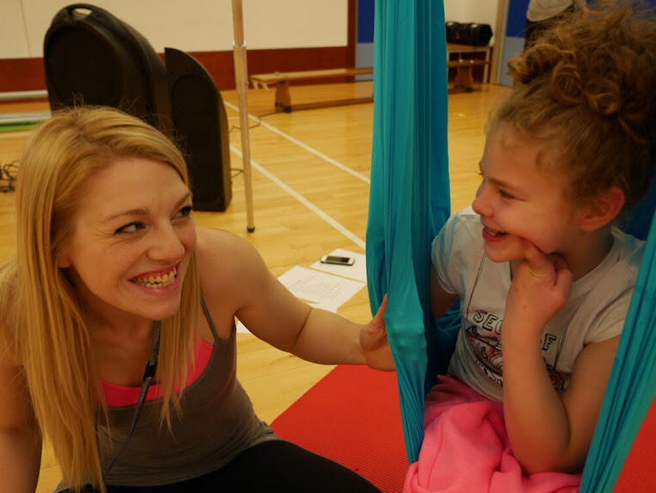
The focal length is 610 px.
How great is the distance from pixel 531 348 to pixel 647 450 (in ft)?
3.19

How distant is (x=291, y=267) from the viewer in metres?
2.45

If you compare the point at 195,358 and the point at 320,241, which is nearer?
the point at 195,358

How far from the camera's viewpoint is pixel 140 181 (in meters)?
0.85

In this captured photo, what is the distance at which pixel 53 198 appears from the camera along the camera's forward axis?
2.70 ft

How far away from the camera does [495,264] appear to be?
2.84ft

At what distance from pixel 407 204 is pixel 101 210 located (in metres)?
0.41

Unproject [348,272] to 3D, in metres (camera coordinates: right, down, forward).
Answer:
(0.08, 0.10, 2.38)

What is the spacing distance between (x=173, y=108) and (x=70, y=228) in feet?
7.32

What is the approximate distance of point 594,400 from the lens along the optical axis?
746 mm

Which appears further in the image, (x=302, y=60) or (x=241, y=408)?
(x=302, y=60)

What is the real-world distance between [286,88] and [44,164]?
4.80 metres

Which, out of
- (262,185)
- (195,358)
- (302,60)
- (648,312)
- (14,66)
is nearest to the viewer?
(648,312)

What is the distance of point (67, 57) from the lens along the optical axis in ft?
9.79

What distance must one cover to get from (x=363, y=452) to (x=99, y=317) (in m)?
0.77

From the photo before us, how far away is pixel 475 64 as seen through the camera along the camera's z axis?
642 cm

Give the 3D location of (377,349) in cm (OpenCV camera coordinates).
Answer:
(8, 17, 101)

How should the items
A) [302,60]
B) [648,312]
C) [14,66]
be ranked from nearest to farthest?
[648,312] < [14,66] < [302,60]

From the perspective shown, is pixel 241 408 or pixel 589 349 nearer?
pixel 589 349

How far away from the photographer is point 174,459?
3.59ft

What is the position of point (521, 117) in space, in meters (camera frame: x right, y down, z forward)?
(0.22, -0.15, 0.71)

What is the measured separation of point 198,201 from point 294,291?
3.57 ft

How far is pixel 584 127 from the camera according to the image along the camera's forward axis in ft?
2.21
